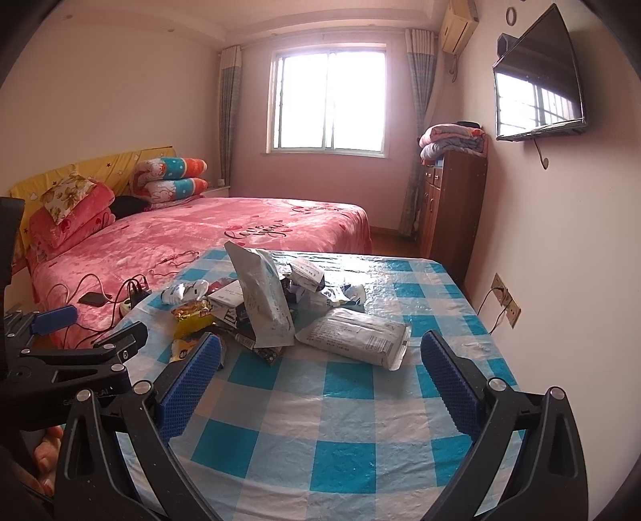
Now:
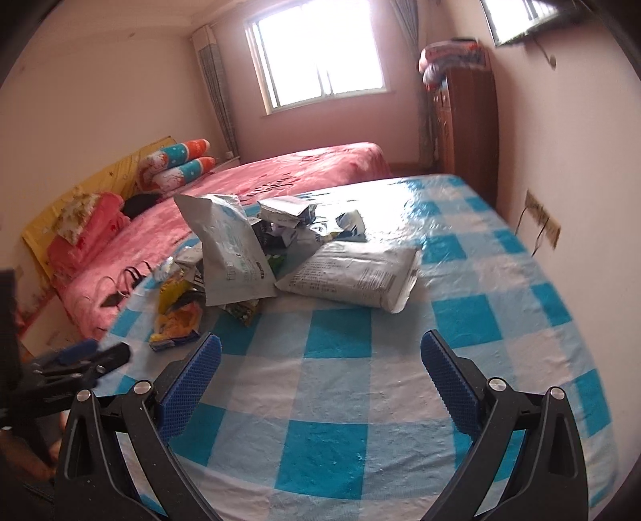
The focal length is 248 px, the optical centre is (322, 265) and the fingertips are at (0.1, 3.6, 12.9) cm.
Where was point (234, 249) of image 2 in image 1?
[274, 303]
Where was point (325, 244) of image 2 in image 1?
[334, 309]
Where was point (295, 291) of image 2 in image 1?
[312, 344]
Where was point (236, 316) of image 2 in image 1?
[263, 357]
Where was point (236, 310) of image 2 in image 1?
[263, 352]
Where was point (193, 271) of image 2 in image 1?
[225, 311]
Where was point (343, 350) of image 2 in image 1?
[353, 393]
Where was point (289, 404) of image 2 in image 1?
[316, 428]
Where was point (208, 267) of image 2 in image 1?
[257, 316]
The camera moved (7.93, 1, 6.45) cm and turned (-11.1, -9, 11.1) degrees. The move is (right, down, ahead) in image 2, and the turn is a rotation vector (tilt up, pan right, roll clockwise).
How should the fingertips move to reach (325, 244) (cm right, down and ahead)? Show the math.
In image 1: (334, 309)
Lens distortion: small
Corrected for the turn = (334, 309) rotated by (11.1, 9, -11.1) degrees = (377, 254)
Shift in x = 377 − 325 = 52 px
Pixels from centre = 377 − 322 = 55 px
Depth = (focal length × move right − pixels from centre × move ahead) / shift = (248 × 7.93 − 55 × 6.45) / 52 = (1966.64 − 354.75) / 52 = 1611.89 / 52 = 31.0 cm
Right of the camera = (x − centre x) × depth / focal length = (325 − 322) × 31.0 / 248 = 0.4 cm
Down from the camera = (y − centre y) × depth / focal length = (244 − 265) × 31.0 / 248 = -2.6 cm
From the fingertips = (right, down, depth) − fingertips = (0.4, -2.6, 31.0) − (0.1, 3.6, 12.9) = (0.3, -6.2, 18.1) cm
Would closing now pinch that exact spot? no
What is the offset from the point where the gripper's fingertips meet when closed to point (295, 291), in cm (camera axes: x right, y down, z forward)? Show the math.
In image 1: (312, 344)
Lens distortion: small
Corrected for the turn = (312, 344) rotated by (11.1, 9, -11.1) degrees = (361, 291)
Shift in x = 361 − 295 = 66 px
Pixels from centre = 361 − 322 = 39 px
Depth = (focal length × move right − pixels from centre × move ahead) / shift = (248 × 7.93 − 39 × 6.45) / 66 = (1966.64 − 251.55) / 66 = 1715.09 / 66 = 26.0 cm
Right of the camera = (x − centre x) × depth / focal length = (295 − 322) × 26.0 / 248 = -2.8 cm
Down from the camera = (y − centre y) × depth / focal length = (291 − 265) × 26.0 / 248 = 2.7 cm
From the fingertips = (right, down, depth) − fingertips = (-2.8, 2.7, 26.0) − (0.1, 3.6, 12.9) = (-2.9, -0.9, 13.1) cm
Would closing now pinch that exact spot? no
